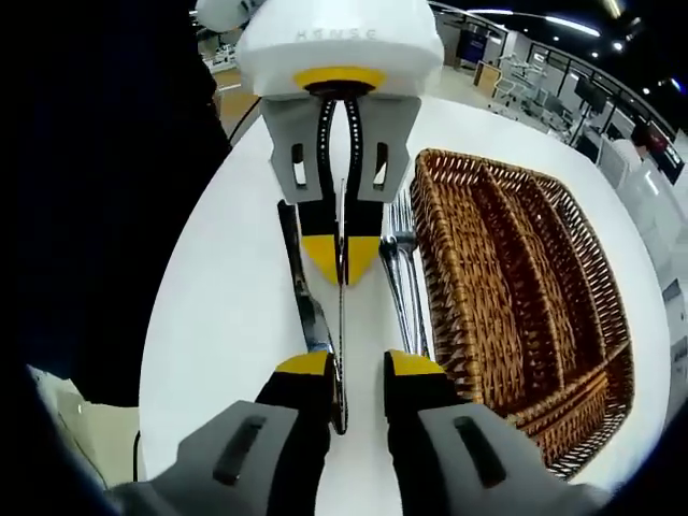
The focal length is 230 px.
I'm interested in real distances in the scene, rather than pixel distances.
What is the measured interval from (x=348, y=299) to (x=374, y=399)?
0.265ft

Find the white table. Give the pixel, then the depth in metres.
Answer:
(226, 323), 0.158 metres

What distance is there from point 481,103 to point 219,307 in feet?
13.560

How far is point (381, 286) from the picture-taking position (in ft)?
0.604

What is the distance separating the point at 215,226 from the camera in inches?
8.42

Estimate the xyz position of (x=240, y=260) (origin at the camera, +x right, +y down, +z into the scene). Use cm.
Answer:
(-11.0, 0.9, 19.2)

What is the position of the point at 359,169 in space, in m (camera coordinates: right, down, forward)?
(0.001, -0.045, 0.118)

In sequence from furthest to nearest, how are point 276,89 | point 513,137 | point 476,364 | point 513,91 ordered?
point 513,91, point 513,137, point 476,364, point 276,89

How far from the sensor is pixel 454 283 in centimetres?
13.5

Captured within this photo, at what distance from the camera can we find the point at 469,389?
9.8cm

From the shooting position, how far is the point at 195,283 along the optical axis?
175 millimetres

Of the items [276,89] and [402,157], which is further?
[402,157]

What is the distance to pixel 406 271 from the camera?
0.192m

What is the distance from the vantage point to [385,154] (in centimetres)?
11.5

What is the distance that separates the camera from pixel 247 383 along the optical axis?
0.437ft

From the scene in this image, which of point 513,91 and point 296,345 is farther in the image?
point 513,91

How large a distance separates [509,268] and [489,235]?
0.152 feet

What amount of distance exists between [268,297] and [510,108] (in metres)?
4.551
